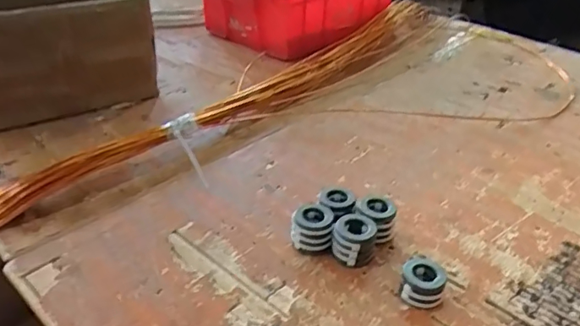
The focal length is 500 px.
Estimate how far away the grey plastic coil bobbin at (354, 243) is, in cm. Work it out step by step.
Endpoints: (354, 213), (354, 267)
Physical size ≈ 6.1 cm
Size in the image = 267 - 213 = 54 px
Distance from the camera = focal length × physical size / size in the image = 500 × 6.1 / 54 = 56.5 cm
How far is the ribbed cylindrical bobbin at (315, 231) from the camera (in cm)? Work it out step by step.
Endpoints: (312, 203), (312, 252)
Physical size ≈ 5.8 cm
Size in the image = 252 - 203 = 49 px
Distance from the camera = focal length × physical size / size in the image = 500 × 5.8 / 49 = 59.2 cm
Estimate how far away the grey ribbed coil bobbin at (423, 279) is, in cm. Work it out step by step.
Endpoints: (422, 256), (422, 308)
Physical size ≈ 5.5 cm
Size in the image = 308 - 256 = 52 px
Distance from the camera = focal length × physical size / size in the image = 500 × 5.5 / 52 = 52.9 cm
